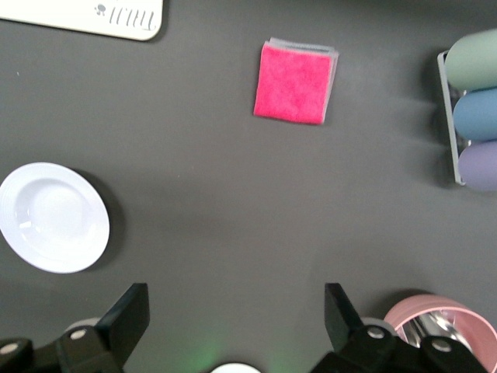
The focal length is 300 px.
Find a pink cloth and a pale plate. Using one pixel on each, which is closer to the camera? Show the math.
Pink cloth: pixel (295, 82), depth ≈ 49.3 cm
Pale plate: pixel (53, 218), depth ≈ 59.1 cm
Depths: 49.3 < 59.1
Answer: pink cloth
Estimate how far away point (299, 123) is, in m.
0.521
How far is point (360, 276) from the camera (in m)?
0.584
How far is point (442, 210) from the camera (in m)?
0.542
